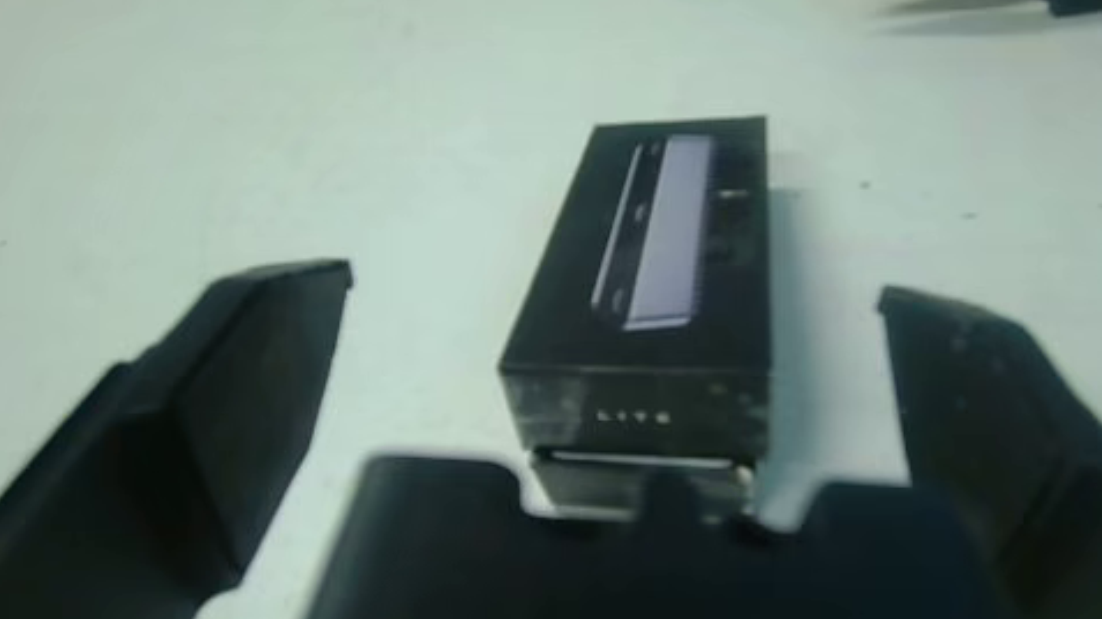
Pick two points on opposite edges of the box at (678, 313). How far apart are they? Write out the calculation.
Actual size ~ 5.3 cm
Edges: (519, 317), (769, 311)
Size in pixels = sqrt((769 - 519)**2 + (317 - 311)**2) = 250 px
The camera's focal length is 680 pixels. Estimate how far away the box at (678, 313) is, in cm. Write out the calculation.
Distance = focal length * actual size / size in pixels = 680 * 5.3 / 250 = 14.4 cm
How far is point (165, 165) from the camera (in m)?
0.287
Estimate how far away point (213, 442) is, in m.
0.080
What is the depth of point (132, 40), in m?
0.368
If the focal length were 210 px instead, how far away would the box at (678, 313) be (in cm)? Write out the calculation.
Distance = focal length * actual size / size in pixels = 210 * 5.3 / 250 = 4.5 cm
